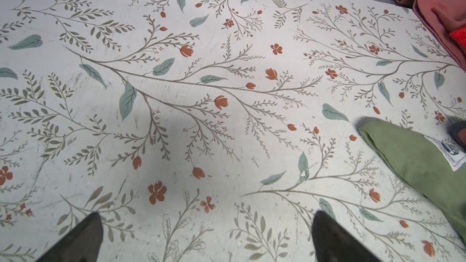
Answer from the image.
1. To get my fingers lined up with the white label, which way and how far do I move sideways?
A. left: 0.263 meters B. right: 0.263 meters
B.
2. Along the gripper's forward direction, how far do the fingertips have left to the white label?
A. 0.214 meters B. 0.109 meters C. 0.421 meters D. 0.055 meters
B.
